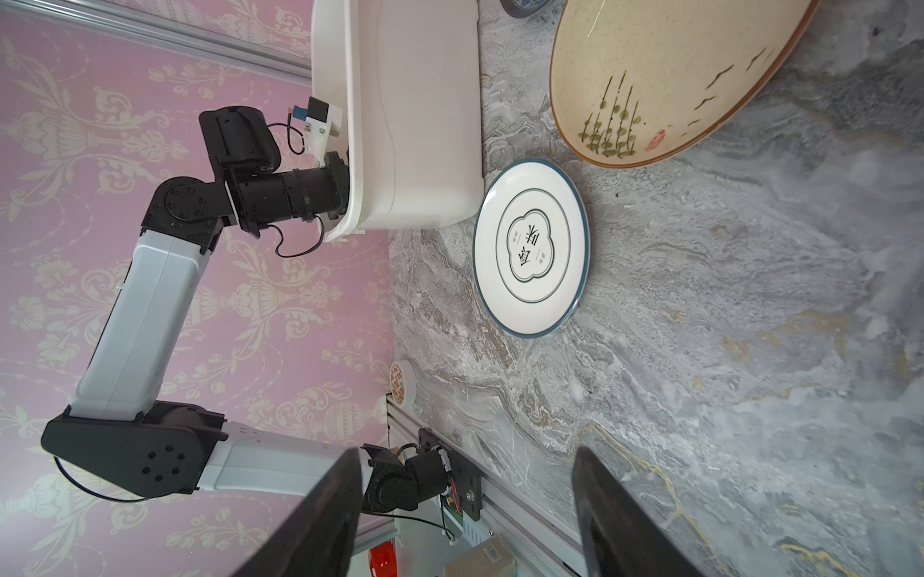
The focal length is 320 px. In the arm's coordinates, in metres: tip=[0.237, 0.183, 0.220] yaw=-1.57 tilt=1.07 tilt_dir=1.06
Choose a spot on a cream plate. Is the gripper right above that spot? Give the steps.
Cream plate: at (674, 75)
Spot straight below the gripper: (747, 365)
Gap right in the picture: about -0.040 m
Gap up in the picture: about 0.188 m
Picture right, in the arm's axes = (cos(yaw), sin(yaw)) = (cos(-1.57), sin(-1.57)) = (0.001, -1.000)
Picture up, in the arm's axes = (-sin(yaw), cos(yaw)) = (1.000, 0.001)
Move = gap right * picture right + gap up * picture up = -0.040 * (0.001, -1.000) + 0.188 * (1.000, 0.001) = (0.188, 0.040) m
Goal = tip + move = (0.237, 0.183) + (0.188, 0.040) = (0.425, 0.223) m
Length of the move = sqrt(0.188^2 + 0.040^2) = 0.192 m
Lined up (within 0.02 m)? 0.192 >= 0.02, so no
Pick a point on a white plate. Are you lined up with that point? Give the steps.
White plate: at (532, 248)
Spot straight below the gripper: (747, 365)
Gap right in the picture: about -0.185 m
Gap up in the picture: about 0.082 m
Picture right, in the arm's axes = (cos(yaw), sin(yaw)) = (cos(-1.57), sin(-1.57)) = (0.001, -1.000)
Picture up, in the arm's axes = (-sin(yaw), cos(yaw)) = (1.000, 0.001)
Move = gap right * picture right + gap up * picture up = -0.185 * (0.001, -1.000) + 0.082 * (1.000, 0.001) = (0.082, 0.185) m
Goal = tip + move = (0.237, 0.183) + (0.082, 0.185) = (0.319, 0.368) m
Length of the move = sqrt(0.082^2 + 0.185^2) = 0.202 m
Lined up (within 0.02 m)? 0.202 >= 0.02, so no
